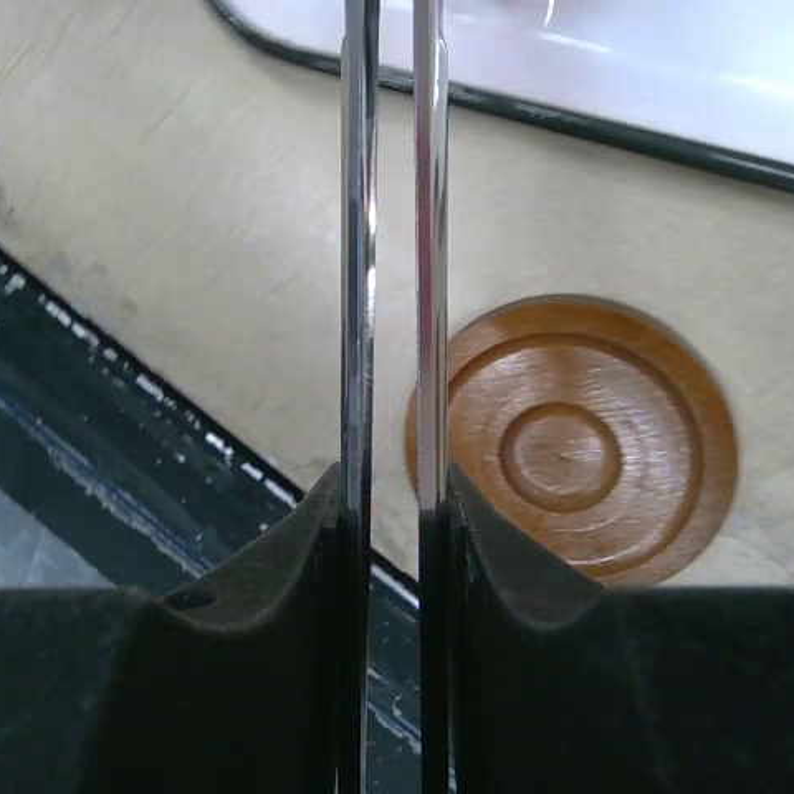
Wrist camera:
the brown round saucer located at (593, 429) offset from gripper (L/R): 7 centimeters to the right
